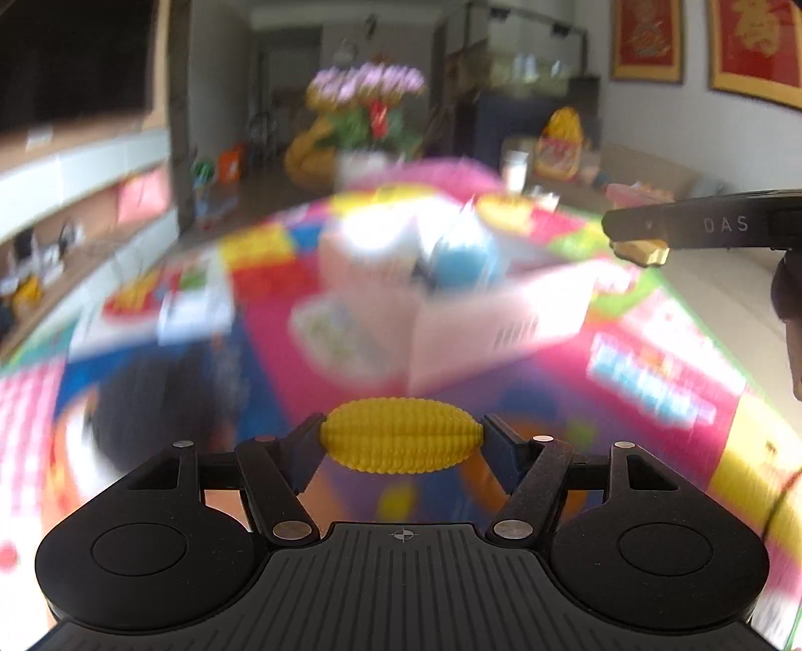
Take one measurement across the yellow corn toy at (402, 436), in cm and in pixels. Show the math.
Physical size ≈ 2.8 cm
Opposite edges: (402, 397), (402, 474)
Apparent size = 474 - 397 = 77 px
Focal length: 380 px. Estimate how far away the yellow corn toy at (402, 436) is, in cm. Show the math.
Depth = focal length × physical size / apparent size = 380 × 2.8 / 77 = 13.8 cm
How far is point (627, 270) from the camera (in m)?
0.507
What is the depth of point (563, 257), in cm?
33.8
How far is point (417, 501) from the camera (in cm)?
18.6
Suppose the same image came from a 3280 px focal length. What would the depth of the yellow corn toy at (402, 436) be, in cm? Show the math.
Depth = focal length × physical size / apparent size = 3280 × 2.8 / 77 = 119.3 cm
